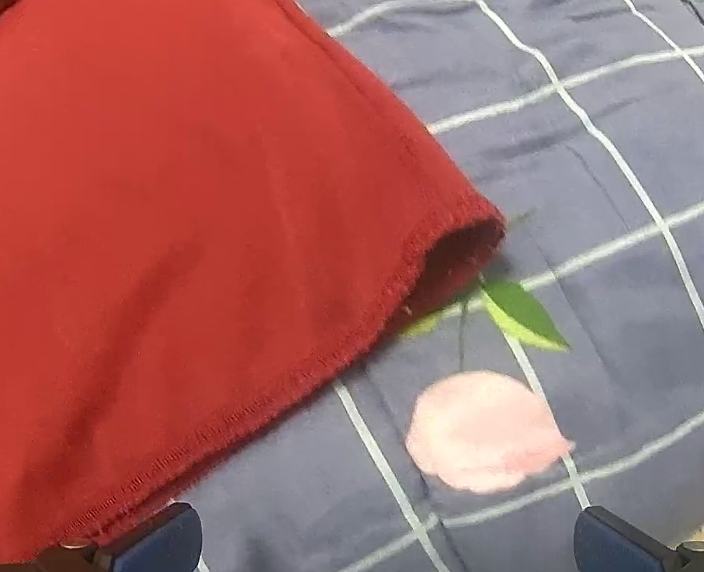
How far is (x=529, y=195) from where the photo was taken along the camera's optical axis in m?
0.20

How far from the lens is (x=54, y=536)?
7.03 inches

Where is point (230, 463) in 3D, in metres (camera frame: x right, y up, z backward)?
(-0.041, -0.058, -0.184)

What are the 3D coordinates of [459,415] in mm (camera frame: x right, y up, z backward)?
(34, -41, -181)

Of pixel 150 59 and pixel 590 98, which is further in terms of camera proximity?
pixel 150 59

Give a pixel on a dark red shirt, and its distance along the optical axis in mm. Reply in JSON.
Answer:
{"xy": [71, 165], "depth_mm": 226}

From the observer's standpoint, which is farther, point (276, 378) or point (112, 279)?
point (112, 279)

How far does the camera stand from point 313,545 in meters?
0.17

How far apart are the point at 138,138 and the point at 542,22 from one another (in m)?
0.18

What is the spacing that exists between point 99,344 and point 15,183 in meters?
0.10

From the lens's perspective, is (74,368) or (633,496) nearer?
(633,496)

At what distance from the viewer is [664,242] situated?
18.8 centimetres

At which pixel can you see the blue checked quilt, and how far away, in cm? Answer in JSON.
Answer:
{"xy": [653, 243], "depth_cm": 18.8}

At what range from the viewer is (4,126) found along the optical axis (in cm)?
24.1

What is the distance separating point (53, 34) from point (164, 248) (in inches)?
6.23

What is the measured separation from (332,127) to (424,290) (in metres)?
0.07

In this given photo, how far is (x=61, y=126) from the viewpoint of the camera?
0.768ft

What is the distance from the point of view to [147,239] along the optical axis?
210 millimetres

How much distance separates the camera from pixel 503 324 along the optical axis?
18.8 centimetres
